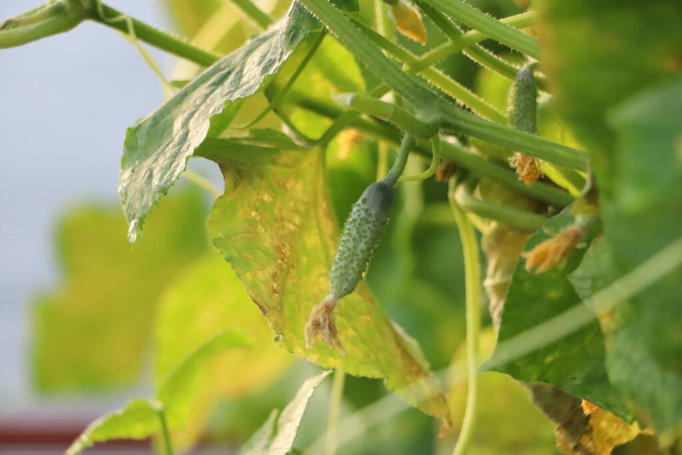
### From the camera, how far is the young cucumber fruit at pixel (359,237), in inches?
Its depth is about 14.9 in.

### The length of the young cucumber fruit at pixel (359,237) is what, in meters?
Somewhere around 0.041 m.

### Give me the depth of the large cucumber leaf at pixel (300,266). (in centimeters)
Its depth is about 44.5 cm.

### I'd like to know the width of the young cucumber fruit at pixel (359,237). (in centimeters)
1.2 cm wide.

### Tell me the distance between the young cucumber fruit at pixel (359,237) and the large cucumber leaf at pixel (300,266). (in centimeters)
Close to 7.0 cm.

